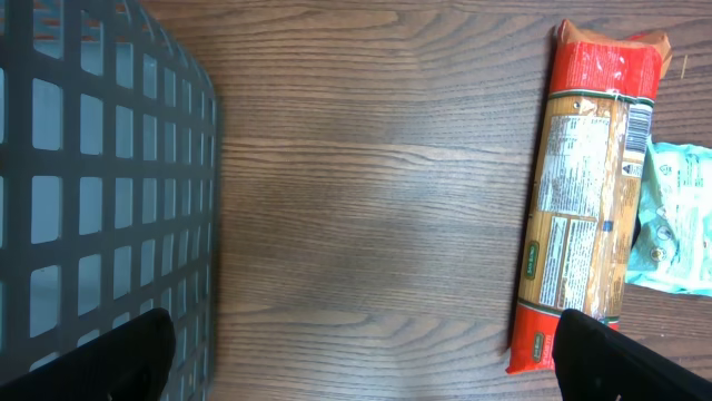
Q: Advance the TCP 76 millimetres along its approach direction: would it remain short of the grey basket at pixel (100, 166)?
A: Yes.
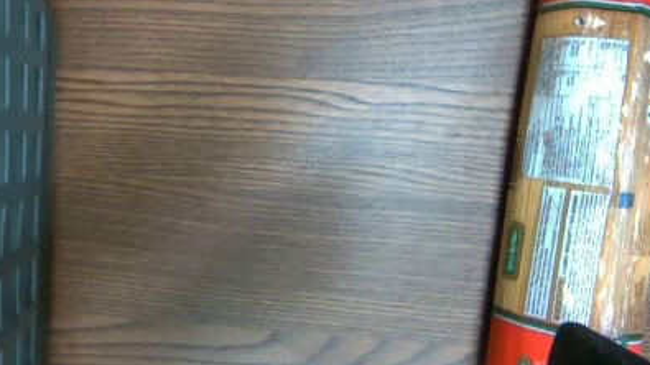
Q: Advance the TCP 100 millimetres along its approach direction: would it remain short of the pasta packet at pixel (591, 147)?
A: Yes.
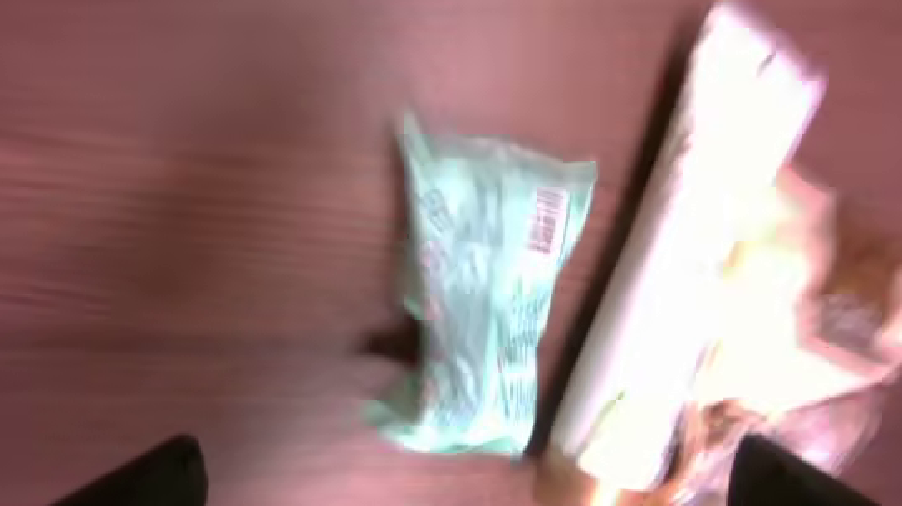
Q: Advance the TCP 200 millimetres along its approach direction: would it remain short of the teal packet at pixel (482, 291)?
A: No.
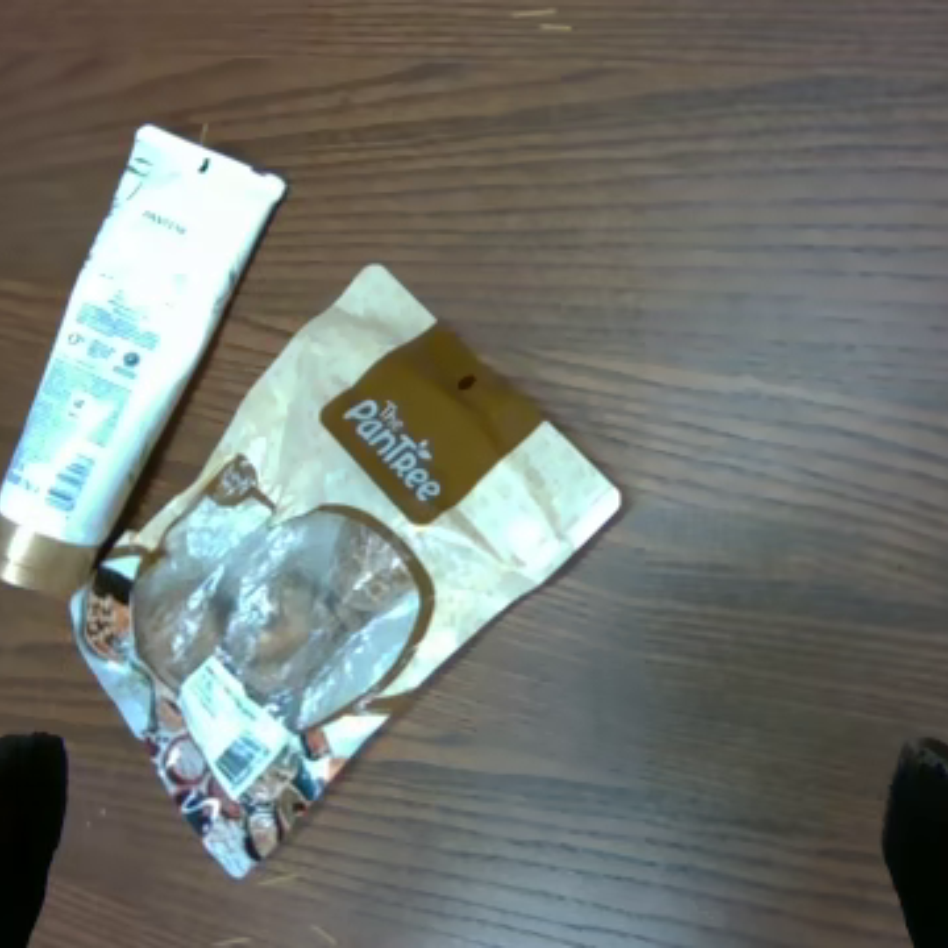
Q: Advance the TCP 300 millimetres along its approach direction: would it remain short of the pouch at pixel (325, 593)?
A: No.
